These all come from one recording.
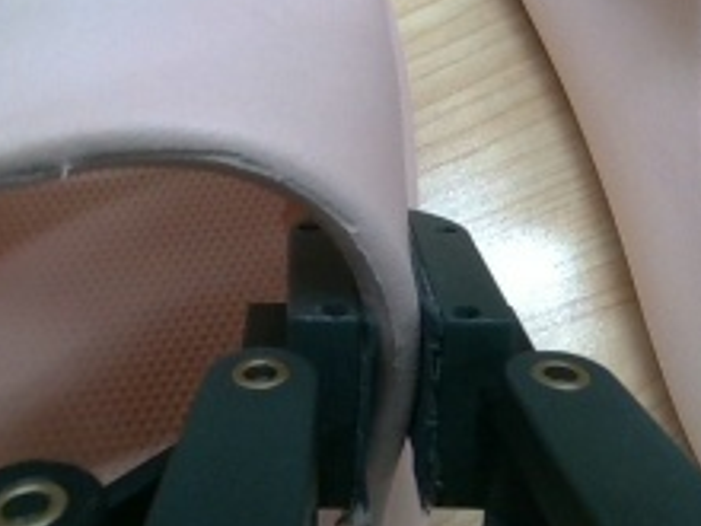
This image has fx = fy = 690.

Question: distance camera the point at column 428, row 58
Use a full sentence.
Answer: The point at column 428, row 58 sits 0.180 m from the camera.

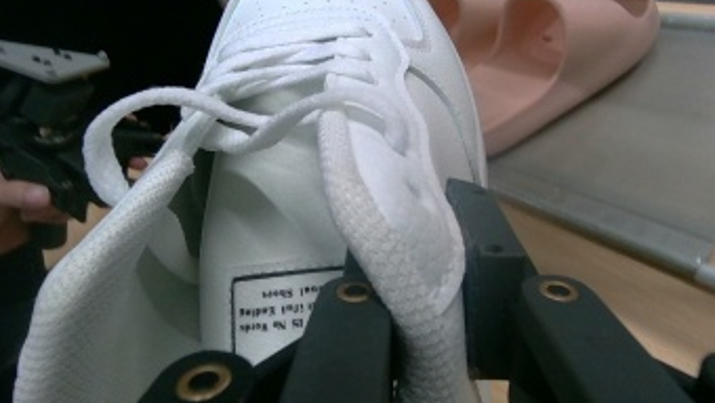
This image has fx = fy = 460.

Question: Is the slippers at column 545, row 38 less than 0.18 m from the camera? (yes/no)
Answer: no

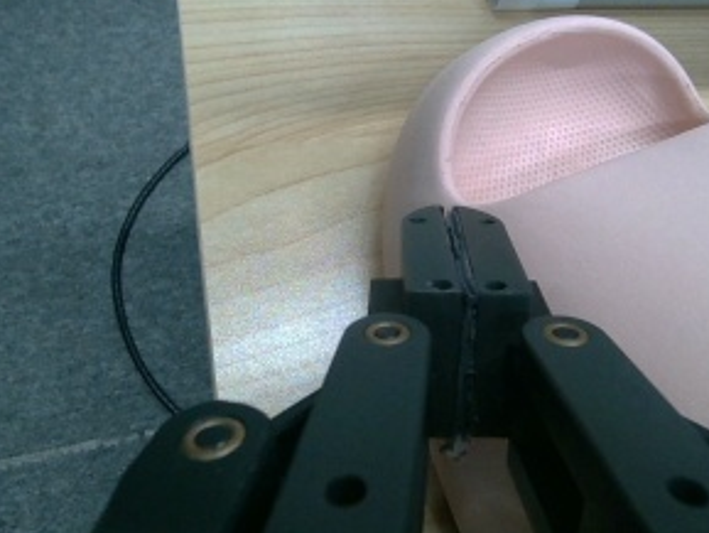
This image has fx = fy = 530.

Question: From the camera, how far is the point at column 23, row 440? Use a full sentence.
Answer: The point at column 23, row 440 appears at a camera distance of 0.695 m.

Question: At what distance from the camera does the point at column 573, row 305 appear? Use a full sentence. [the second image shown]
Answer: The distance between the lens and the point at column 573, row 305 is 0.066 m.

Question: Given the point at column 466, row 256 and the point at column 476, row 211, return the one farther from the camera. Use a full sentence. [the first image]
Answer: Between the point at column 466, row 256 and the point at column 476, row 211, the one lying at greater depth is the point at column 476, row 211.

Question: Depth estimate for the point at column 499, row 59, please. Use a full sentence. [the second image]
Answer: The estimated depth of the point at column 499, row 59 from the camera is 0.401 m.

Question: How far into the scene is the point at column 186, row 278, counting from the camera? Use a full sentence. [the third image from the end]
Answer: The range from the camera to the point at column 186, row 278 is 0.133 m.

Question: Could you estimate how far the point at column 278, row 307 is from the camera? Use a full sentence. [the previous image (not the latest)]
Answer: Looking through the camera, the point at column 278, row 307 is about 0.101 m away.

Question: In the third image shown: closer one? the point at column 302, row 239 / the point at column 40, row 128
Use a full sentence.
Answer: Of the two, the point at column 302, row 239 and the point at column 40, row 128, the one nearest the camera is the point at column 302, row 239.

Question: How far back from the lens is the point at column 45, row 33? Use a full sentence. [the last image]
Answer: Measured from the camera, the point at column 45, row 33 is 0.928 m away.

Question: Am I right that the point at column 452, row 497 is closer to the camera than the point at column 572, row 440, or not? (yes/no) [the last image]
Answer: no

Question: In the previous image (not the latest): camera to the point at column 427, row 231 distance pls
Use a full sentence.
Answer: The estimated depth of the point at column 427, row 231 from the camera is 0.082 m.

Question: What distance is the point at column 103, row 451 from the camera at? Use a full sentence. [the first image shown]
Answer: The point at column 103, row 451 is at a depth of 0.114 m.

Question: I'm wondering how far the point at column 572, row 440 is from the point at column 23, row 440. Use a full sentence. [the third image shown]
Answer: The vector from the point at column 23, row 440 to the point at column 572, row 440 has a length of 0.789 m.

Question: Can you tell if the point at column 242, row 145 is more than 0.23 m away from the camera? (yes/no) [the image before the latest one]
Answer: no

